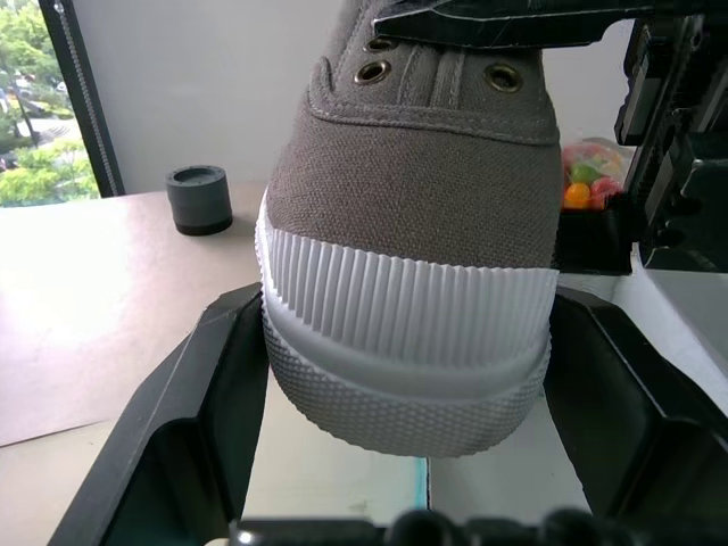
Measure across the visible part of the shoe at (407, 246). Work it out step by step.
True span ≈ 7.6 cm
Edge pixels: (386, 452), (428, 46)
Span in the image = √((428 - 386)² + (452 - 46)²) = 408 px
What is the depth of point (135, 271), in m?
0.43
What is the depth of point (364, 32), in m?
0.09
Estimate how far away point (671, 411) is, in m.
0.06
